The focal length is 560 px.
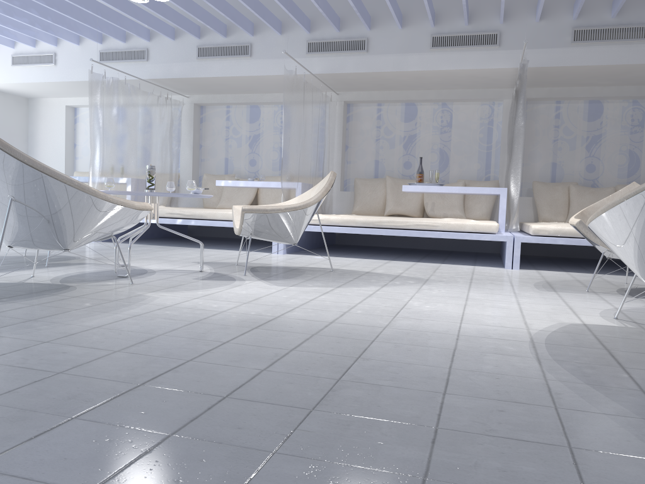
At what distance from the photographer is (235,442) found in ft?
3.72

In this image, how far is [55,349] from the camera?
1.77 metres

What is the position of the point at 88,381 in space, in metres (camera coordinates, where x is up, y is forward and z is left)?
(-0.37, 1.48, 0.62)

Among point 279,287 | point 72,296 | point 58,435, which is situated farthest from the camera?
point 279,287

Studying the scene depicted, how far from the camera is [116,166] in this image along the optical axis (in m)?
6.49

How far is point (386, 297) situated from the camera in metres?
3.10

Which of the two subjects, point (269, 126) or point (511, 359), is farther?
point (269, 126)

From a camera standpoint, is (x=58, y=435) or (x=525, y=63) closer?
(x=58, y=435)

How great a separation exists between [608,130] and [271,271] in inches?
190

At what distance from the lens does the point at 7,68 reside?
25.0 feet

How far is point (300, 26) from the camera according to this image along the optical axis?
6132 mm

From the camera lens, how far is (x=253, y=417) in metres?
1.27

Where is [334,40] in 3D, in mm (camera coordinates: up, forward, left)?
(2270, 6281, -138)

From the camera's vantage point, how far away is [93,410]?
1277 mm

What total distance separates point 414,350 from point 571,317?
1167 mm

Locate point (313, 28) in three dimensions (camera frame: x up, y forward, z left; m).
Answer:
(2.43, 6.37, 0.10)

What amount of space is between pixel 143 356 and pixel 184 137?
6.70m

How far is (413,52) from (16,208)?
457cm

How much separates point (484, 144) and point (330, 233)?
225 cm

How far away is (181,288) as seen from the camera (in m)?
3.13

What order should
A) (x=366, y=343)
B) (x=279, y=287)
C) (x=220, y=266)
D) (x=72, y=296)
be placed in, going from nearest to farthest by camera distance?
(x=366, y=343), (x=72, y=296), (x=279, y=287), (x=220, y=266)

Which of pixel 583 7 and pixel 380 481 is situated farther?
pixel 583 7

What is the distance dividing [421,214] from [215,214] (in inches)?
105
